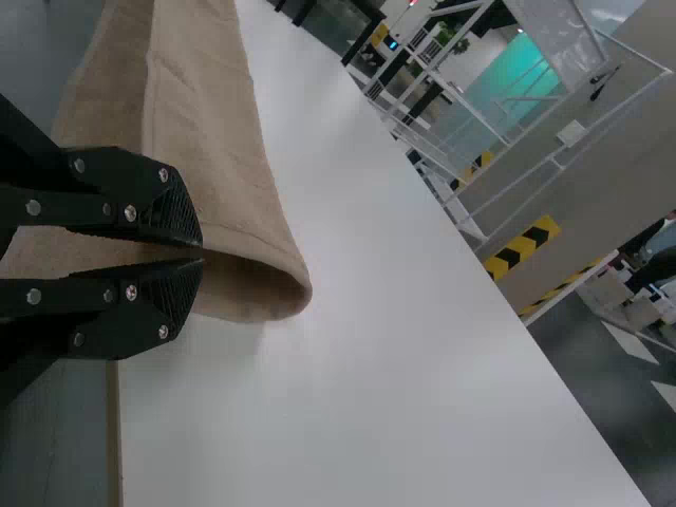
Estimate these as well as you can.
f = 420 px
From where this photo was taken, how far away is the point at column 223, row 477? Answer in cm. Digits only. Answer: 19.5
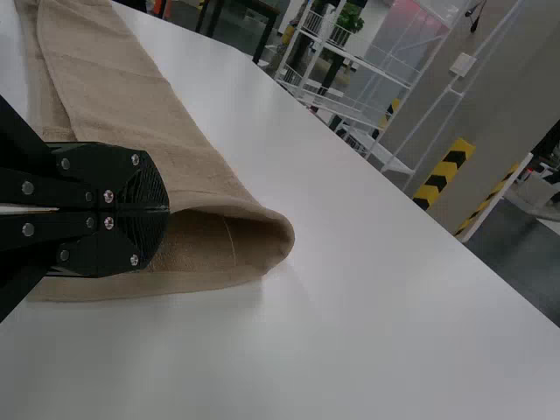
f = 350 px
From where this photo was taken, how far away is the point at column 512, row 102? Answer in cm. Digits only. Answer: 200.9
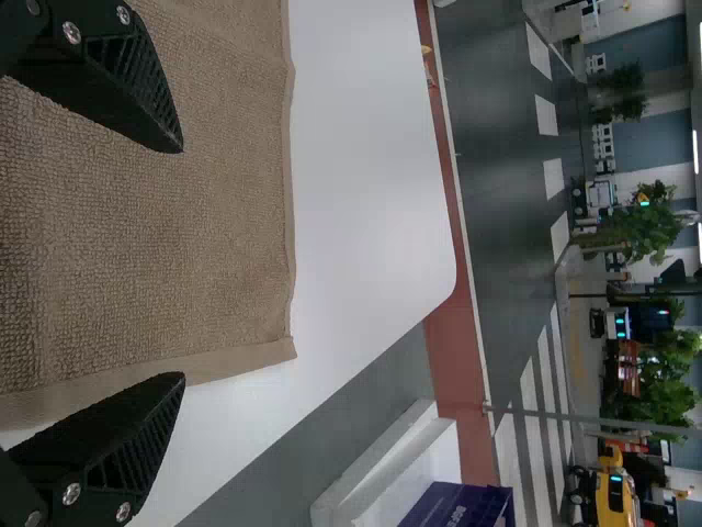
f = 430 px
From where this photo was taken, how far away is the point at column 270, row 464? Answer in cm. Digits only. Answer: 137.1
